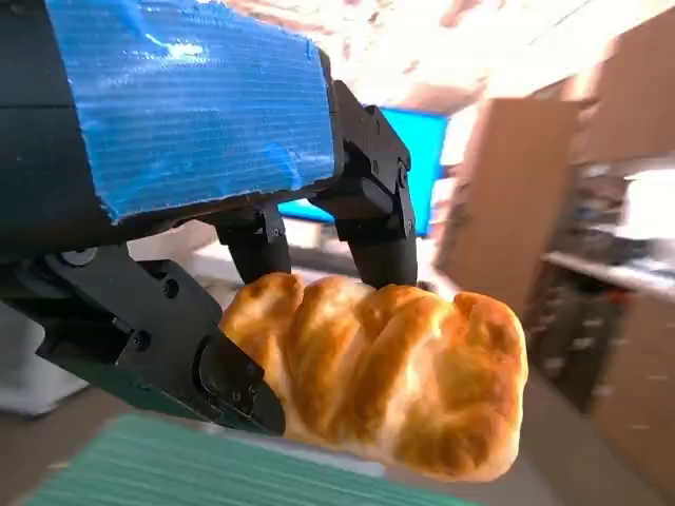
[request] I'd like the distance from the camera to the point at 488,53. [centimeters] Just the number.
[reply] 437.0
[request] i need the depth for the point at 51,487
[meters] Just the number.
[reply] 0.307
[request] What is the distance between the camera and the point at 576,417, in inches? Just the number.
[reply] 81.9
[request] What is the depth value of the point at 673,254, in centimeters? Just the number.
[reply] 218.1
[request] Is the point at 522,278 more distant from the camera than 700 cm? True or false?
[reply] False
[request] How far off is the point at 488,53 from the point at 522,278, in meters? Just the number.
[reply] 2.723
